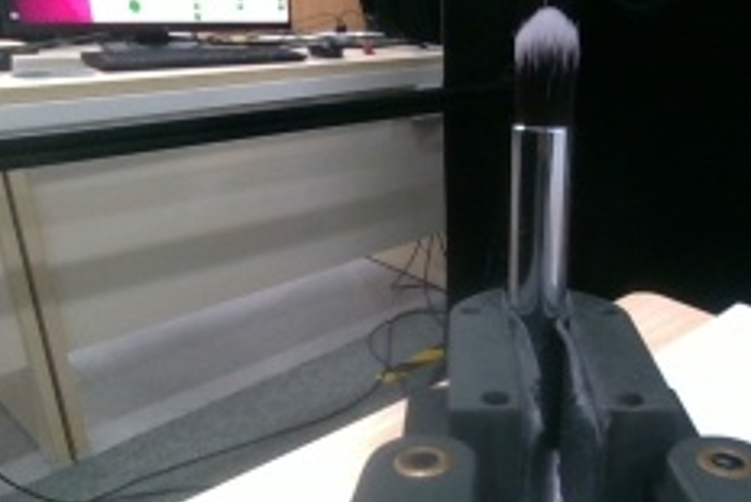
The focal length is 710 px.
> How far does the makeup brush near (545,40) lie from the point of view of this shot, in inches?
I'd estimate 3.6 inches.
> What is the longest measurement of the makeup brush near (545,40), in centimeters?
Approximately 4.1 centimeters.
